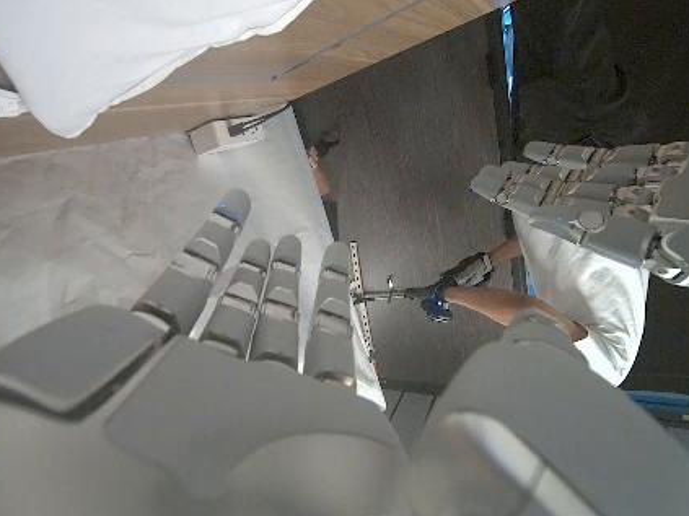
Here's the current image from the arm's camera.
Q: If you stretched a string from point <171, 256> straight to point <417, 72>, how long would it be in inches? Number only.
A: 59.9
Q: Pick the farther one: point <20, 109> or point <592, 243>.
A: point <20, 109>
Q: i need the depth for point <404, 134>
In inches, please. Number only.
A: 72.5
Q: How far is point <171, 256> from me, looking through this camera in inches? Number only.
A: 22.3
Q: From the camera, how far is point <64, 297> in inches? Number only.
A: 16.8
